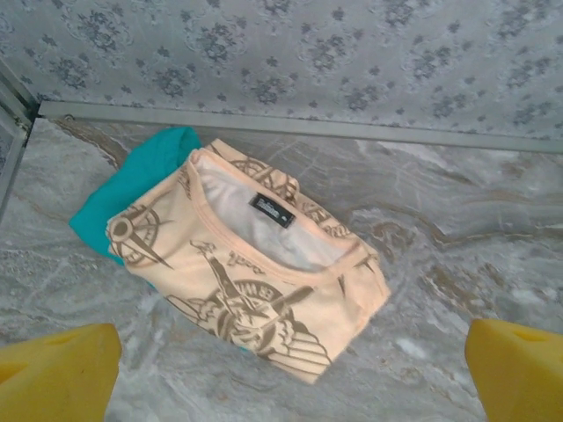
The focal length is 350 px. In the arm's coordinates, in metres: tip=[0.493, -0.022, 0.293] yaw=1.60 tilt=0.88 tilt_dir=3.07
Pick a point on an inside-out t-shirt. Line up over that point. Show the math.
Inside-out t-shirt: pixel (251, 281)
Spot straight below the gripper: (257, 361)
Offset right in the image ≈ -0.010 m
Offset up in the image ≈ 0.061 m
Image right, in the arm's axes = (cos(yaw), sin(yaw)) = (cos(1.60), sin(1.60)) = (-0.029, 1.000)
Image up, in the arm's axes = (-sin(yaw), cos(yaw)) = (-1.000, -0.029)
Move = offset right × image right + offset up × image up = -0.010 × (-0.029, 1.000) + 0.061 × (-1.000, -0.029) = (-0.061, -0.012) m
New position = tip + move = (0.493, -0.022) + (-0.061, -0.012) = (0.432, -0.034) m
Length of the move = √((-0.061)² + (-0.012)²) = 0.062 m
Already lined up (within 0.02 m)? 0.062 ≥ 0.02, so no
